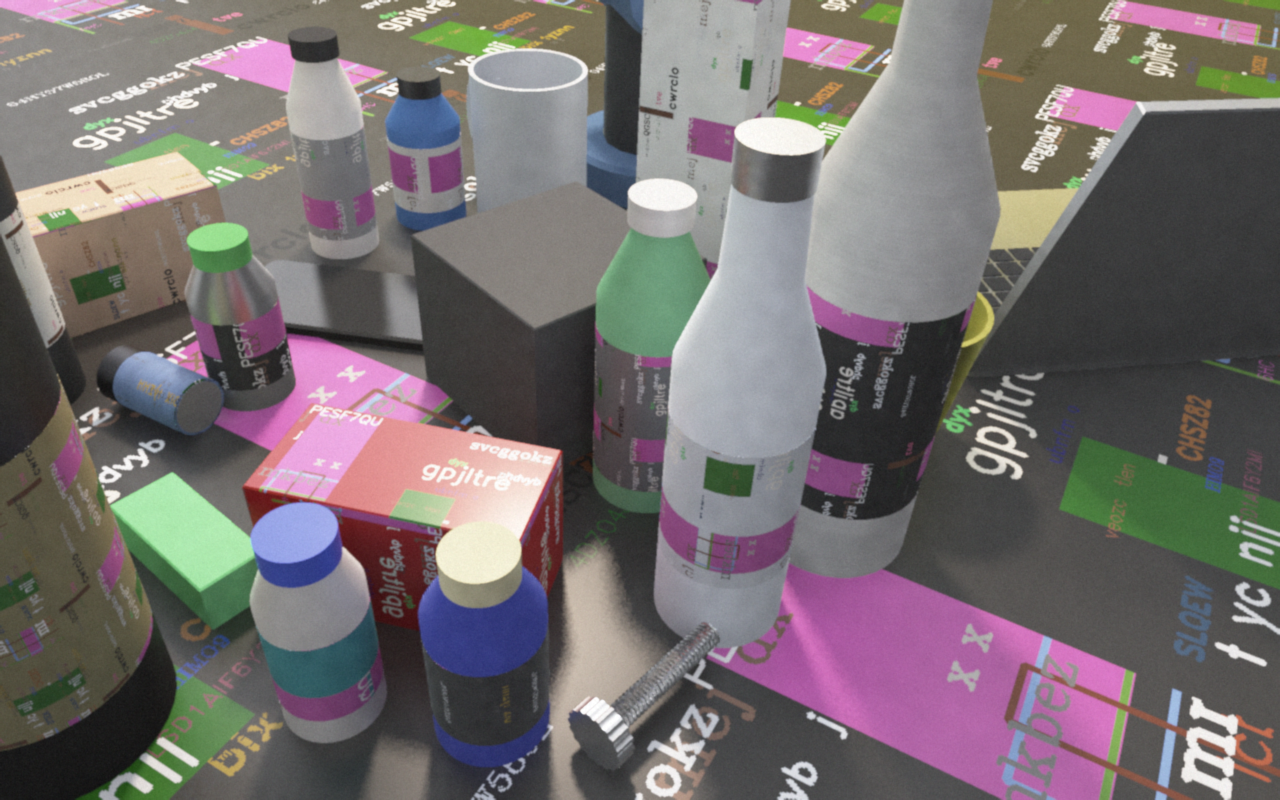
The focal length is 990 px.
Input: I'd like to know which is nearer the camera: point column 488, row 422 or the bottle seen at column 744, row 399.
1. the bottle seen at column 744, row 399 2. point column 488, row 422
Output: 1
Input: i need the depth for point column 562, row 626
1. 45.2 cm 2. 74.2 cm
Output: 1
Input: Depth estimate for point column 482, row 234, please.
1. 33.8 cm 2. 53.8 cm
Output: 2
